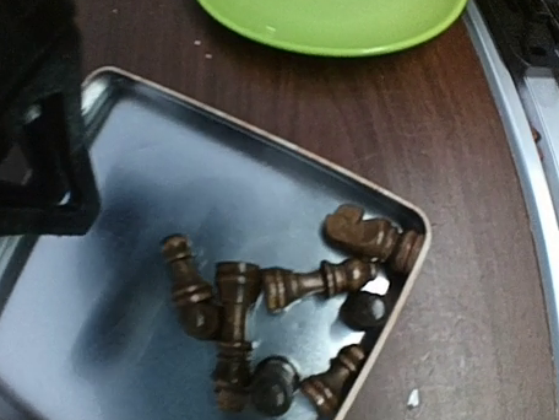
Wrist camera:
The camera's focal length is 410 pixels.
At which pixel can you see the metal tray, and how far away, in inches?
=> x=103, y=303, 6.3 inches
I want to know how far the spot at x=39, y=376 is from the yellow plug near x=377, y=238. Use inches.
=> can't see any yellow plug
